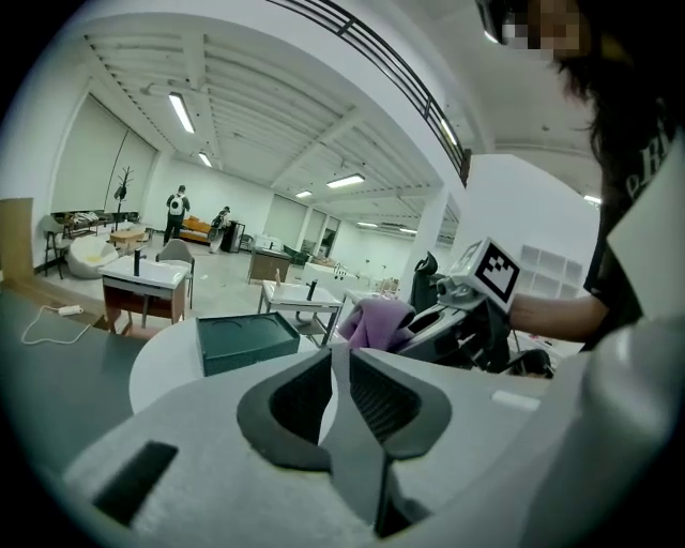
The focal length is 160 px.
Query: Give me the range from the camera to the spot at pixel <325, 180>. (Unit: feet)
Result: The photo places the spot at pixel <325, 180> at a depth of 12.8 feet.
Query: What depth would a depth sensor at the camera report for the spot at pixel <294, 128> in feet?
Result: The spot at pixel <294, 128> lies at roughly 6.6 feet from the camera.
Query: distance from camera to the spot at pixel <396, 238> in feet?
Result: The spot at pixel <396, 238> appears at a camera distance of 16.5 feet.
Query: I'd like to know how much farther the spot at pixel <295, 240> is than the spot at pixel <359, 310> from where the camera is. (Unit: feet)
Result: The spot at pixel <295, 240> sits deeper in the scene than the spot at pixel <359, 310>, by 15.9 feet.
Query: Please compare the spot at pixel <423, 148> and the spot at pixel <386, 272> and say which is nearer to the camera.
Result: In the comparison between the spot at pixel <423, 148> and the spot at pixel <386, 272>, the closer to the camera is the spot at pixel <423, 148>.
Query: Using depth, how far is the spot at pixel <359, 310> from the spot at pixel <423, 148> in feet?
Result: The real-world distance between the spot at pixel <359, 310> and the spot at pixel <423, 148> is approximately 7.3 feet.
